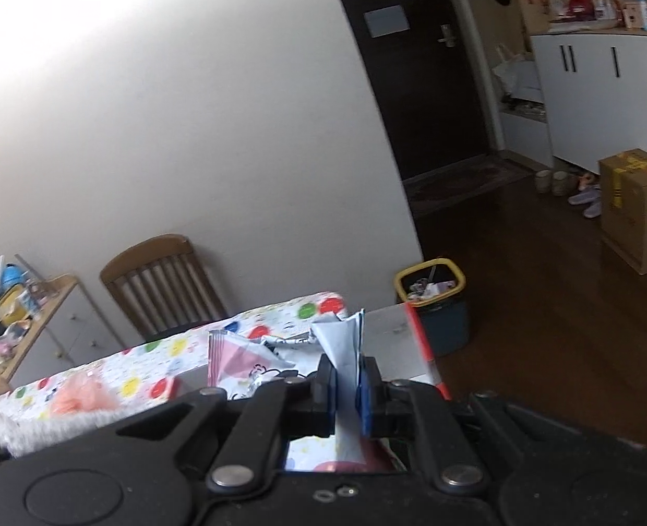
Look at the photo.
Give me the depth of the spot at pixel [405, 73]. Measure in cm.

245.2 cm

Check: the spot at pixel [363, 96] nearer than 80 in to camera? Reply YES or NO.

YES

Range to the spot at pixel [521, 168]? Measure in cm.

237.6 cm

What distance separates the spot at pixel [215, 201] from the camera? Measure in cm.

122.8 cm

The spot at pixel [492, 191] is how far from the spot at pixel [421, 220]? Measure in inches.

20.6 in

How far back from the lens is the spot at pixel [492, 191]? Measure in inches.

88.7 in

